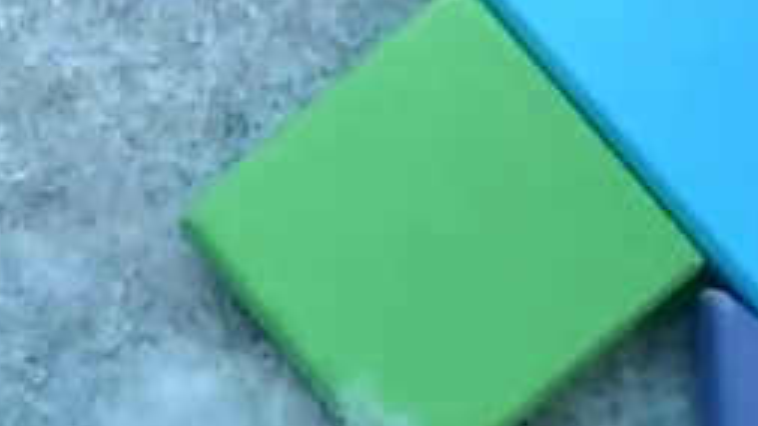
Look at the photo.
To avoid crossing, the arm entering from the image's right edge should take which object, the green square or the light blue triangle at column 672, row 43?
The light blue triangle.
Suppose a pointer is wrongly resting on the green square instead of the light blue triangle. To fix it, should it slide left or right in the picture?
Right.
